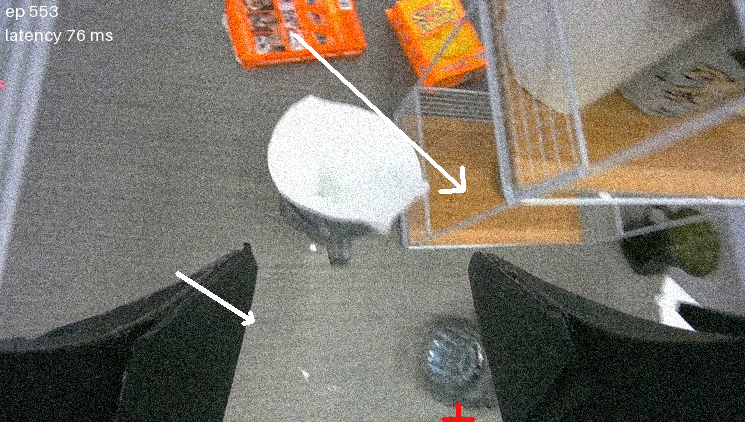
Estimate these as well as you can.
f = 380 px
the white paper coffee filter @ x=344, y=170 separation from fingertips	13.8 cm
